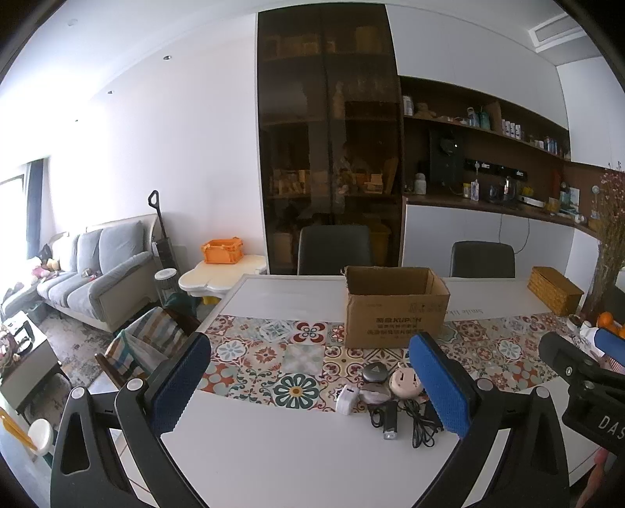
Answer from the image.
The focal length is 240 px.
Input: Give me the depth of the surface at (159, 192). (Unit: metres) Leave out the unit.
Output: 1.85
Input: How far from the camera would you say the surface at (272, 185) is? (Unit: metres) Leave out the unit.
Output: 1.40
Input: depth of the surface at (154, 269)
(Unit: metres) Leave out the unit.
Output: 1.88
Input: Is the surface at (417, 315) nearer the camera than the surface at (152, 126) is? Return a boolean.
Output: true
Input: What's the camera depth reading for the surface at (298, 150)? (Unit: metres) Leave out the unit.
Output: 1.30
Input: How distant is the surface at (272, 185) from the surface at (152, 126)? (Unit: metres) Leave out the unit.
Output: 1.50
